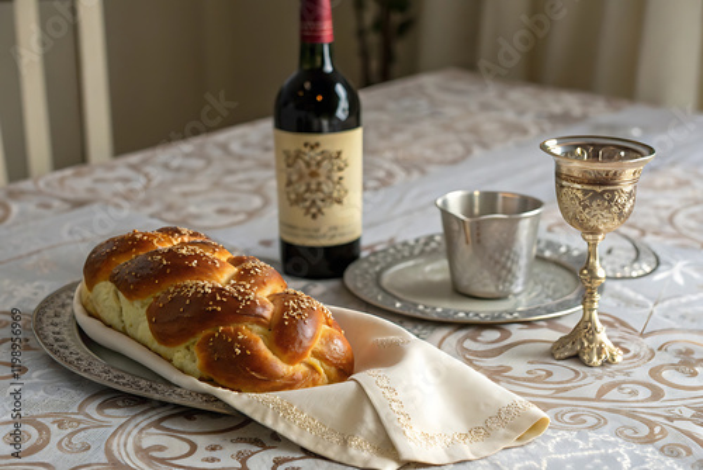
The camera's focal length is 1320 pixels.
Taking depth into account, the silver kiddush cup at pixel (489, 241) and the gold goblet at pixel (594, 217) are 12.2 centimeters apart.
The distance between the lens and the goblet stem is 97.5 centimeters.
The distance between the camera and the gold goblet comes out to 94.3 centimeters.
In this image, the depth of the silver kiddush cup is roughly 104.5 centimeters.
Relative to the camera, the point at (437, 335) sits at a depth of 101.5 centimeters.
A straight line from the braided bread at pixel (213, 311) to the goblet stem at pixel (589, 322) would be 28.4 centimeters long.
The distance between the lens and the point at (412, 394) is 87.1 centimeters.
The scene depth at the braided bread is 88.8 centimeters.
